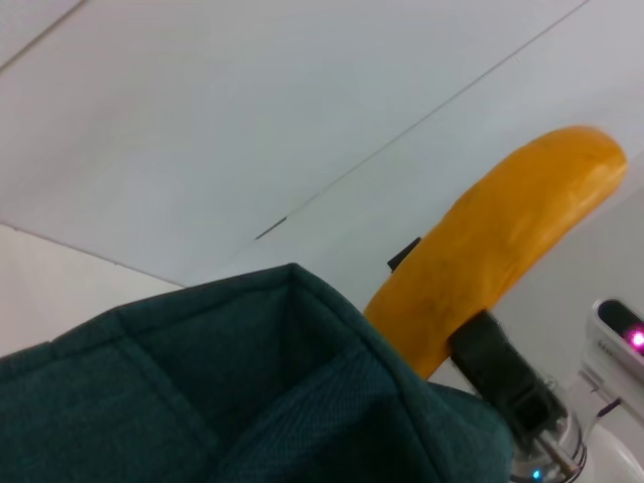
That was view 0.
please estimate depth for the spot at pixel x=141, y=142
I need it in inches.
18.6 inches
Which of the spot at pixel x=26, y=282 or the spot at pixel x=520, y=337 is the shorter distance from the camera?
the spot at pixel x=26, y=282
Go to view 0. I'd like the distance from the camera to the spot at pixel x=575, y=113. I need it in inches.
33.6 inches
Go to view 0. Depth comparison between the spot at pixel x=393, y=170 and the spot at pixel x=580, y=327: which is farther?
the spot at pixel x=580, y=327
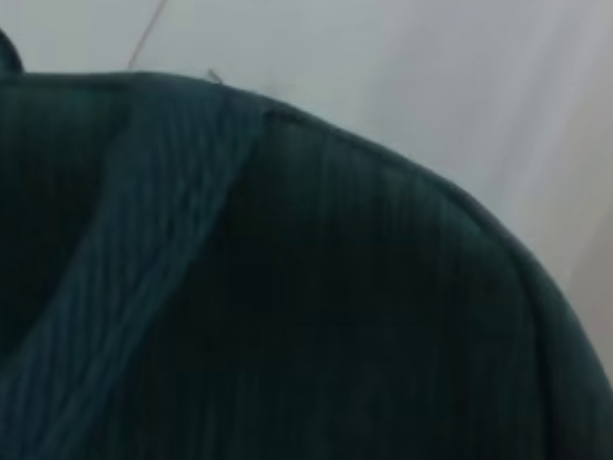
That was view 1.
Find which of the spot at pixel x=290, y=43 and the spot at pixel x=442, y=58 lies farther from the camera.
the spot at pixel x=442, y=58
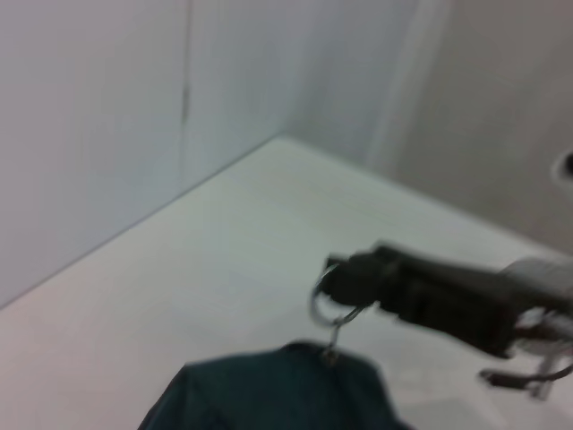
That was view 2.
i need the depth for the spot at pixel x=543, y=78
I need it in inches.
46.6 inches
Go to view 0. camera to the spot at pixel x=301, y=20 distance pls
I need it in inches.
17.6 inches
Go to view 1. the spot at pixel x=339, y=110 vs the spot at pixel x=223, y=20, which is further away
the spot at pixel x=339, y=110
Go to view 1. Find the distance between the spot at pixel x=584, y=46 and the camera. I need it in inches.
46.6 inches
